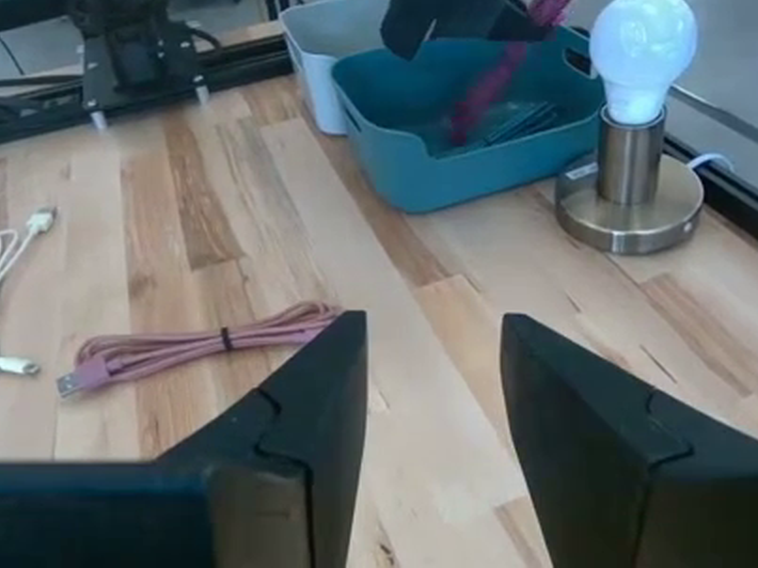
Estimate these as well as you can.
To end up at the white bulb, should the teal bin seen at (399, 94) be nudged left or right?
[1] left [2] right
2
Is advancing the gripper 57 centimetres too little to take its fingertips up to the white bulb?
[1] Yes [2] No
2
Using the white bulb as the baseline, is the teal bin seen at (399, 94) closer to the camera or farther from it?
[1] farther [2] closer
1
